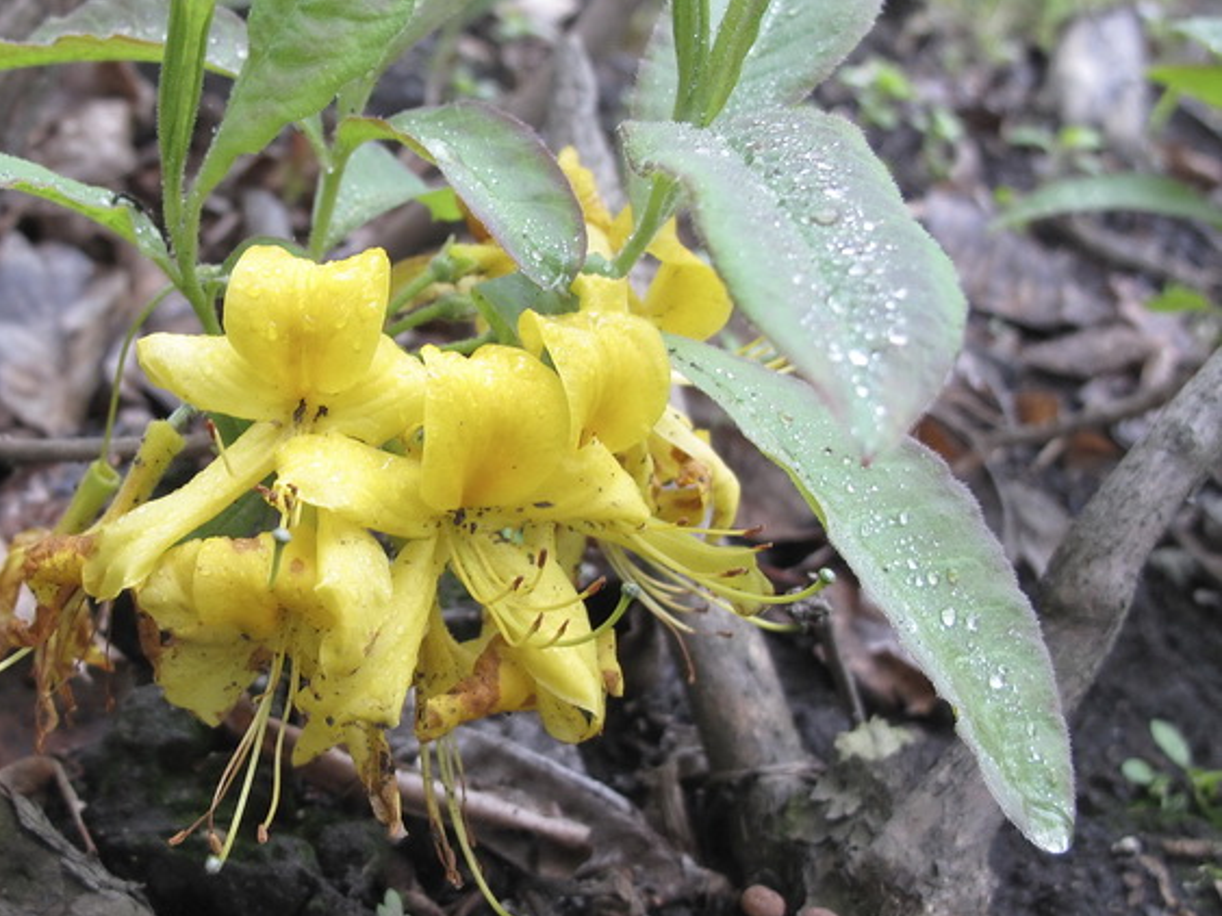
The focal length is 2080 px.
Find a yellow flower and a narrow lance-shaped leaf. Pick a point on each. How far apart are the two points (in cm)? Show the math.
Yellow flower: pixel (489, 515), depth ≈ 22.1 cm
Narrow lance-shaped leaf: pixel (921, 582), depth ≈ 22.6 cm
Offset across the image ≈ 4.8 cm
Depth offset = 22.6 - 22.1 = 0.5 cm
Total distance = sqrt(offset across the image^2 + depth offset^2) = sqrt(4.8^2 + 0.5^2) = 4.8 cm
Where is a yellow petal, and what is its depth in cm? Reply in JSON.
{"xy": [376, 663], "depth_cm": 21.2}
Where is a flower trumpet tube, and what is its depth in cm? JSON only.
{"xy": [270, 385], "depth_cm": 21.7}
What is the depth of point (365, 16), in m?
0.223
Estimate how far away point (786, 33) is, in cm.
25.7
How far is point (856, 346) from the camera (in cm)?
18.4
